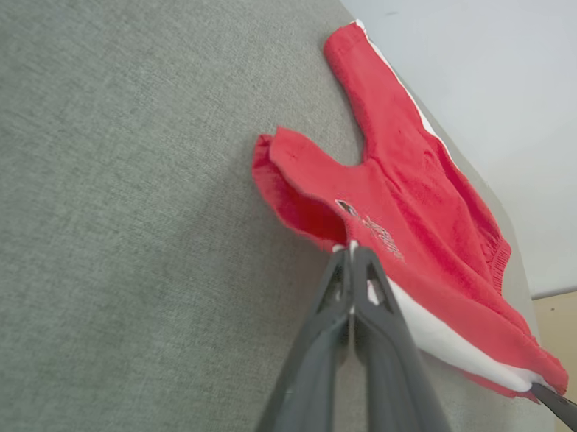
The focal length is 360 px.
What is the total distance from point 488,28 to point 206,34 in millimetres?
558

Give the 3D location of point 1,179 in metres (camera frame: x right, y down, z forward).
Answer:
(-0.102, -0.013, 0.142)

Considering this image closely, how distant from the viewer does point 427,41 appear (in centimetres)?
60.9

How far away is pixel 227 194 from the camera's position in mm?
199

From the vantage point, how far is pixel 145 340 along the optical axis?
154 mm

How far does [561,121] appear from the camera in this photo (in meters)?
0.679

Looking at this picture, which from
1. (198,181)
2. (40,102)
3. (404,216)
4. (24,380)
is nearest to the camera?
(24,380)

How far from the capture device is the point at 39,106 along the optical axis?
15.6cm

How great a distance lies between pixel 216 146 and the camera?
0.204 meters

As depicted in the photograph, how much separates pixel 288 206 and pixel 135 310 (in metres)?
0.088

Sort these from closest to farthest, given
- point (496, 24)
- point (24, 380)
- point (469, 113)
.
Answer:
point (24, 380) < point (496, 24) < point (469, 113)

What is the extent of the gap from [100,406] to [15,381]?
28 millimetres

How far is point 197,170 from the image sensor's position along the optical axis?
191 mm

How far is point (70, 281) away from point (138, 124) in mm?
76

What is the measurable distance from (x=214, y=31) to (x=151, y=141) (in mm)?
94

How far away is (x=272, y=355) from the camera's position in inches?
7.37

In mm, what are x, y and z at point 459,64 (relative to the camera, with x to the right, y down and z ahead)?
(310, -278, 630)

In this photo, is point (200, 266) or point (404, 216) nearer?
point (200, 266)

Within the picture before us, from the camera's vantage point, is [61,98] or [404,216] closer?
[61,98]

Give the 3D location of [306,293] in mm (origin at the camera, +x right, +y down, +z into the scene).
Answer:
(11, 47, 213)

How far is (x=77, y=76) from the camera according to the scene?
0.169 m

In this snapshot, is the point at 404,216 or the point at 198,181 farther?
the point at 404,216

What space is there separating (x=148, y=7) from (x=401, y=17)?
508mm
